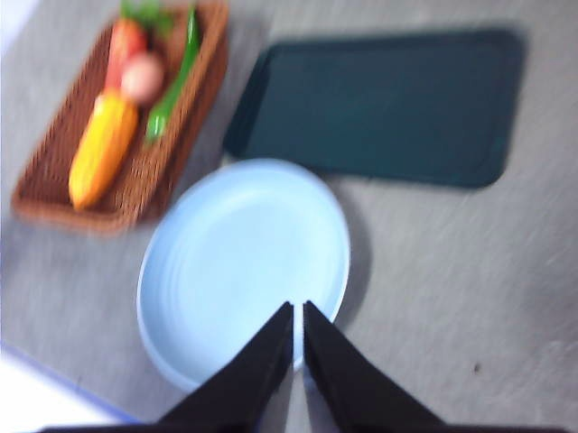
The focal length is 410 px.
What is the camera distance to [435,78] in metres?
0.366

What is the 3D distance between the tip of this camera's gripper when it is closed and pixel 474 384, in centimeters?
19.6

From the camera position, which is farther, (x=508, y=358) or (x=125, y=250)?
(x=125, y=250)

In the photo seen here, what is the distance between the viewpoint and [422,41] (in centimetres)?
38.9

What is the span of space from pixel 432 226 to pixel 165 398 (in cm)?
26.1

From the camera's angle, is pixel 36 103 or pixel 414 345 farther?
pixel 36 103

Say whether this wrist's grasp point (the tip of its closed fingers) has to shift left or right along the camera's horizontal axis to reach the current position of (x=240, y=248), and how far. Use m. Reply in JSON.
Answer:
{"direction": "left", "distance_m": 0.052}

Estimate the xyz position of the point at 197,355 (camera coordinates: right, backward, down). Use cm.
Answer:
(-8.4, -34.9, 12.0)

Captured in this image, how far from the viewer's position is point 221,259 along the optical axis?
38.0 centimetres

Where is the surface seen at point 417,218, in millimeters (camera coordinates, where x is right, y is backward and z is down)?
(96, -322, 3)

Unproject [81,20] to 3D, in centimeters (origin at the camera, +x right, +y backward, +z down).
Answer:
(-36.1, -68.7, -32.9)

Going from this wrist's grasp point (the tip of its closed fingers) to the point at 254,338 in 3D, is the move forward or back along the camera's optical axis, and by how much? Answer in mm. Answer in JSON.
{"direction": "back", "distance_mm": 28}

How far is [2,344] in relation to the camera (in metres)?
0.445

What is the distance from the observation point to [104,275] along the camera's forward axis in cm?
42.9

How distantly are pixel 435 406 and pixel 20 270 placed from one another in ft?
1.554

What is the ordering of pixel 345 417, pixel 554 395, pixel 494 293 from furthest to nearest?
1. pixel 494 293
2. pixel 554 395
3. pixel 345 417

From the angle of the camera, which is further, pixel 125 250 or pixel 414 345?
pixel 125 250

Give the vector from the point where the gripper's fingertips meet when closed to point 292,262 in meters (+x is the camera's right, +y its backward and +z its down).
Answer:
(-0.004, -0.226, 0.011)

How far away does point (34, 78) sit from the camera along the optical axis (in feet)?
2.189

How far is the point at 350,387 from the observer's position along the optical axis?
0.074 metres

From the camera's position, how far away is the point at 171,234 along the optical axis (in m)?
0.392

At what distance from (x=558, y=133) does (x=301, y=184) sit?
205 millimetres

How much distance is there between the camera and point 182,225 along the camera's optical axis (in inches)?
15.58

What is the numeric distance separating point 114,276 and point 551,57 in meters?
0.451

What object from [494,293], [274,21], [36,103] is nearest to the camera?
[494,293]

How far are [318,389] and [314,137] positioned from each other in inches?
12.73

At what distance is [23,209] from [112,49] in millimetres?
223
